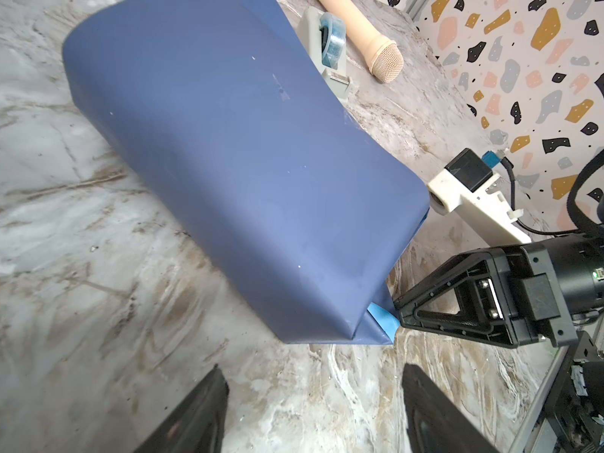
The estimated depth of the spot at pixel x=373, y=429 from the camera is 18 centimetres.
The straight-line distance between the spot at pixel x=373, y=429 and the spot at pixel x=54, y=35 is 38 centimetres.
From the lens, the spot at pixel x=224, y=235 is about 14 centimetres away.
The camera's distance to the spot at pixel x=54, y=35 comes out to 22 centimetres.
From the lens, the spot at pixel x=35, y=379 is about 13 centimetres away.
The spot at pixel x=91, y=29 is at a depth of 14 centimetres.
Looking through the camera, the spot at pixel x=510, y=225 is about 19 centimetres away.
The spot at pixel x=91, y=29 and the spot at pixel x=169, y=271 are 13 centimetres apart.
